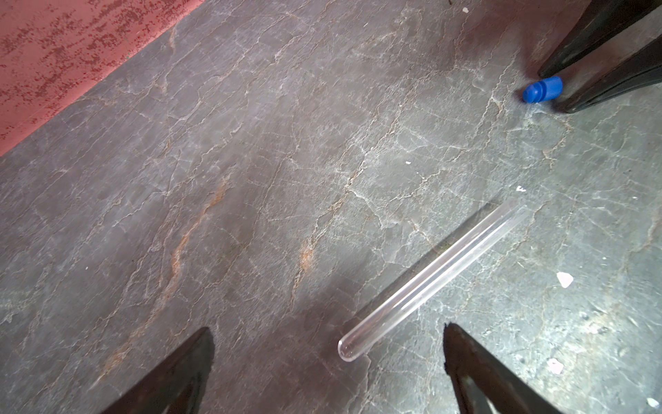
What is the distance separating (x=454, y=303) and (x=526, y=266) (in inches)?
2.07

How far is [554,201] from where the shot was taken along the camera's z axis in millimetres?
163

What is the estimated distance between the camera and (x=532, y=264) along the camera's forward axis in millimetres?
153

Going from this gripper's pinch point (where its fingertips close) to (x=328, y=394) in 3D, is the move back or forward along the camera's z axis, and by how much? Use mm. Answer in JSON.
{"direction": "forward", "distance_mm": 54}

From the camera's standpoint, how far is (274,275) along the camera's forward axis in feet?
0.587

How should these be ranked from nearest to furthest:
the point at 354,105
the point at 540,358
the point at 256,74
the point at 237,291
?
the point at 540,358, the point at 237,291, the point at 354,105, the point at 256,74

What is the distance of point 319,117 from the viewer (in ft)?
0.722

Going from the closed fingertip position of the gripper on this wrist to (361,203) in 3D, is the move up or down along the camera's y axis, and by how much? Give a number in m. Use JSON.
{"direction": "up", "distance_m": 0.052}

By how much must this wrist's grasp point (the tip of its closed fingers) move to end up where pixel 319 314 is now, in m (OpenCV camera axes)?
(-0.008, 0.022, 0.070)

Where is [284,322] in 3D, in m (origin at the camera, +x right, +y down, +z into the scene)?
(-0.032, 0.079, 0.167)

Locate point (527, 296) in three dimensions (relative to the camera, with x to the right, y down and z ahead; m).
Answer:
(0.126, 0.054, 0.148)

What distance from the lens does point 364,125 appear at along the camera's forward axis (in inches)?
8.22

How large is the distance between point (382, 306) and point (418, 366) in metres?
0.039

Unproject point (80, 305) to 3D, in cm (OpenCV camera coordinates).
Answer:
(-21.4, 8.0, 19.9)

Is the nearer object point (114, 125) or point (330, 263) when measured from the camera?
point (330, 263)

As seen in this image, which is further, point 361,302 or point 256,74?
point 256,74

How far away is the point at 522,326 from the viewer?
143 millimetres

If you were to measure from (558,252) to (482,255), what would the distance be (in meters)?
0.046

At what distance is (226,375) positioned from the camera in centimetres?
16.2

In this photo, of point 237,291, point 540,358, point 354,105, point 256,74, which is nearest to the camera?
point 540,358

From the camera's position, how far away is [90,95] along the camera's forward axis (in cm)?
29.2

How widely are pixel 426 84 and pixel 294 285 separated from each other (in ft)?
0.658

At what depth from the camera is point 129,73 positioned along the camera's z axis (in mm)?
293

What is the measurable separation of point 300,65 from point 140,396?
0.264m

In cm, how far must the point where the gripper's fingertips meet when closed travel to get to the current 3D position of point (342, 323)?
7.1

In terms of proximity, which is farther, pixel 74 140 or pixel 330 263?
pixel 74 140

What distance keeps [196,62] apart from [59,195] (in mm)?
198
